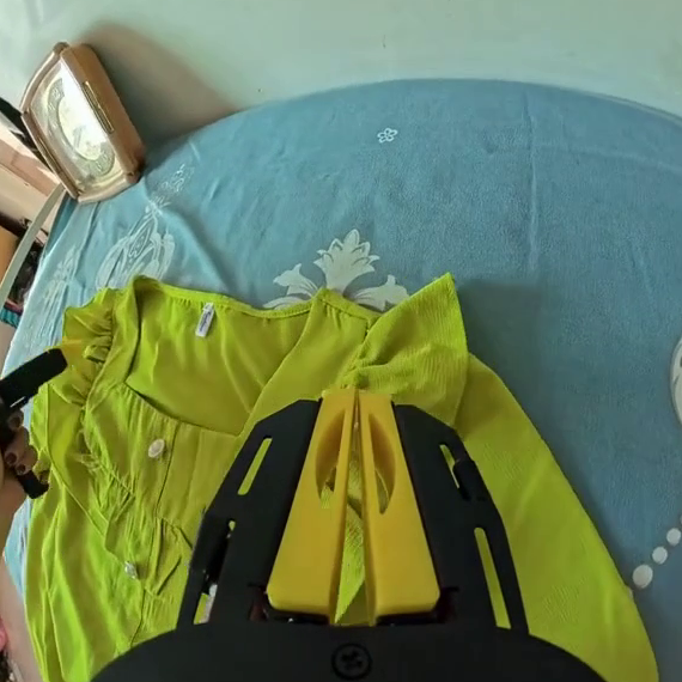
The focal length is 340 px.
> Work out how far point (x=152, y=554) is from the camera's viewpoint. Measure in m. Just the number.
0.217
> Work out how far point (x=568, y=467) is from the camera's viewpoint. Measure in m. Just the number.
0.141
> Point (x=93, y=448) is how far from the camera in m? Just the number.
0.286
> Camera distance of point (x=507, y=300) in m? Just the number.
0.188
> quick q: point (x=67, y=359) under 0.6 metres from the cam? Write 1 for yes and 0 for no.
1
> How far away does point (x=199, y=249) sit from the point where this was shot in m? Just the number.
0.330
